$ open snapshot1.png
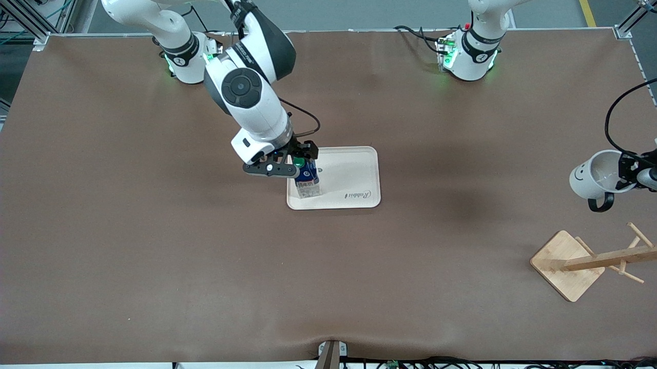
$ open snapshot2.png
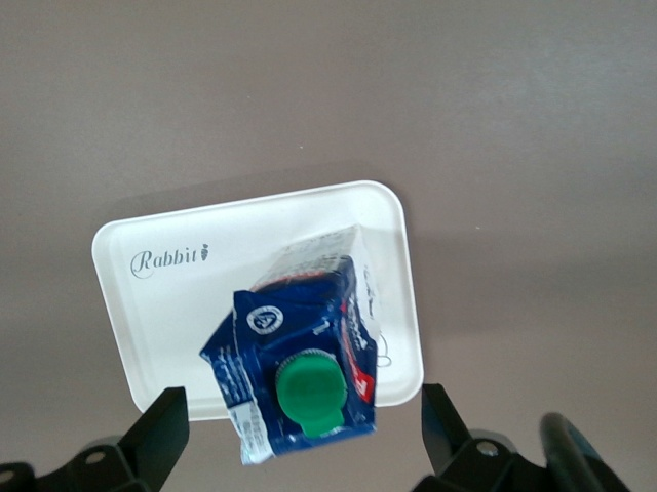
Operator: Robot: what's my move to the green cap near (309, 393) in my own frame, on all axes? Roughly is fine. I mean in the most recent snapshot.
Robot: 0 cm right, 1 cm down and 1 cm forward in the gripper frame.
